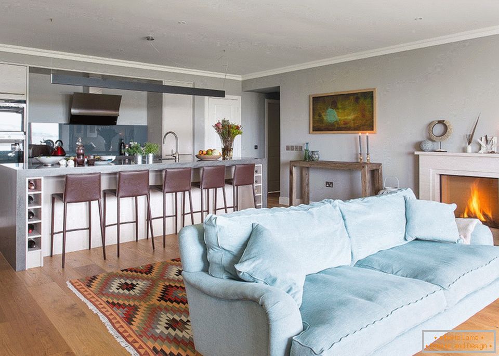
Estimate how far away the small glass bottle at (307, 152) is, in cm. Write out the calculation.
Endpoints: (307, 142), (307, 161)
True size ≈ 32.5 cm
Size in pixels = 161 − 142 = 19 px
Focal length ≈ 430 px
Depth = focal length × true size ÷ size in pixels = 430 × 32.5 ÷ 19 = 735.5 cm
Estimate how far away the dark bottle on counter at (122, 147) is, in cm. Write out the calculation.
Endpoints: (122, 138), (122, 155)
True size ≈ 31.5 cm
Size in pixels = 155 − 138 = 17 px
Depth = focal length × true size ÷ size in pixels = 430 × 31.5 ÷ 17 = 796.8 cm
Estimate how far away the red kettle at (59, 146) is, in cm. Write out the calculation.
Endpoints: (59, 139), (59, 156)
True size ≈ 19.5 cm
Size in pixels = 156 − 139 = 17 px
Depth = focal length × true size ÷ size in pixels = 430 × 19.5 ÷ 17 = 493.2 cm
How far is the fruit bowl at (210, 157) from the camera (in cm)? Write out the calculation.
Endpoints: (195, 157), (221, 158)
True size ≈ 34.7 cm
Size in pixels = √((221 − 195)² + (158 − 157)²) = 26 px
Depth = focal length × true size ÷ size in pixels = 430 × 34.7 ÷ 26 = 573.9 cm
